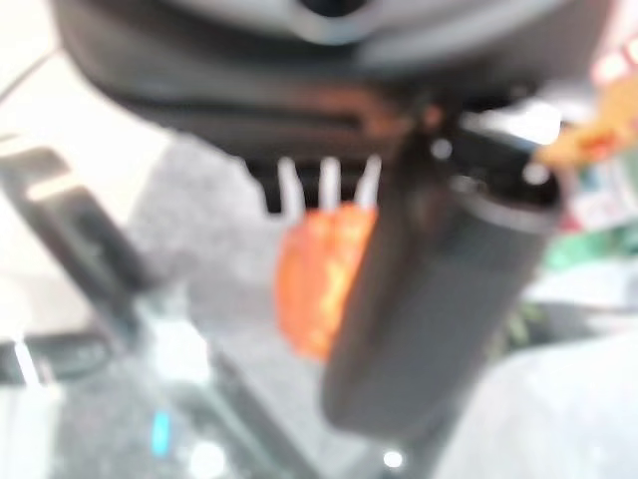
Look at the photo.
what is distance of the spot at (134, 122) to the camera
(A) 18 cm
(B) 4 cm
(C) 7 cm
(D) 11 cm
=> (A)
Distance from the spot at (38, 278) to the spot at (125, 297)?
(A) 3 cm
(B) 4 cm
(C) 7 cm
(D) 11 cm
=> (B)
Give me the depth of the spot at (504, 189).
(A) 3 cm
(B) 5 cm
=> (B)
